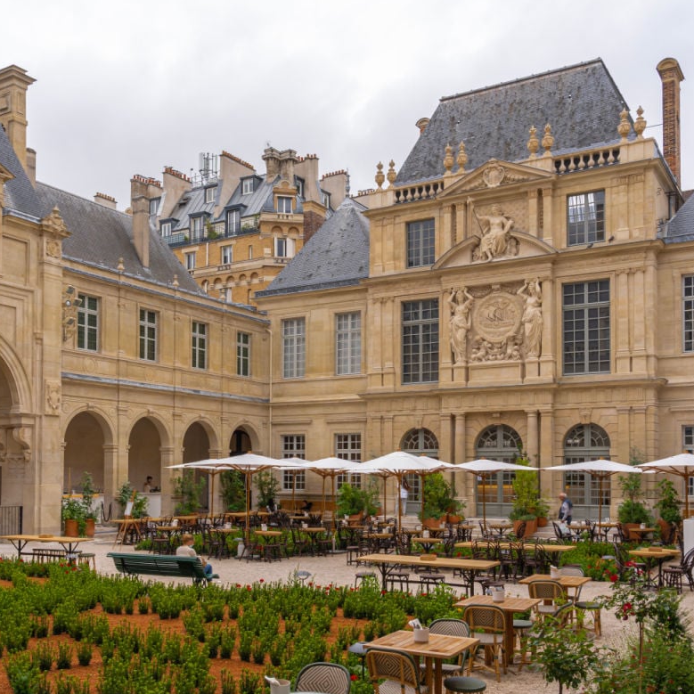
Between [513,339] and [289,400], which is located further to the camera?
[289,400]

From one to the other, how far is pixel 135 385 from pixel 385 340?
7.93 meters

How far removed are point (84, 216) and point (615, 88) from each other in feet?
54.9

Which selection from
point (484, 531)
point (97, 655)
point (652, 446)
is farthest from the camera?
point (652, 446)

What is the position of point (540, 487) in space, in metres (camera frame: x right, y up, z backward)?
(5.40, -3.93, -25.26)

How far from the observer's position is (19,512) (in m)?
20.5

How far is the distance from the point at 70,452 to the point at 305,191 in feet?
90.4

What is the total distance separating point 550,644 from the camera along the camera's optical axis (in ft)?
22.1

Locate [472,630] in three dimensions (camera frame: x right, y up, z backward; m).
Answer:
(1.28, -2.88, -9.18)

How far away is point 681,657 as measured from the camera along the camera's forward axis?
21.5ft

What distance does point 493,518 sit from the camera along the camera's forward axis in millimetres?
26351

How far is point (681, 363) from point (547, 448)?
4266mm

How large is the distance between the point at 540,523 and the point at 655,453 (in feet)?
12.3

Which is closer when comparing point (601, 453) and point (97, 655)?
point (97, 655)

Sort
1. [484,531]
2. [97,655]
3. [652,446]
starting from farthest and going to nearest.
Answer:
[652,446], [484,531], [97,655]

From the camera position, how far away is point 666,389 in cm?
2461

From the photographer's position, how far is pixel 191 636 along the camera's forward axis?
9.12 meters

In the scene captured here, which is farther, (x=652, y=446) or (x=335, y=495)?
(x=335, y=495)

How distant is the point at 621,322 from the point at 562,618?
17.1 meters

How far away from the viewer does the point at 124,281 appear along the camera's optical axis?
2573 cm

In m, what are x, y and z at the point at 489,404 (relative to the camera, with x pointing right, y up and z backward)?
(4.16, -1.69, -26.39)

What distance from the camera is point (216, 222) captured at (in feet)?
168

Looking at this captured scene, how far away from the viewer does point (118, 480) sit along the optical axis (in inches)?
976
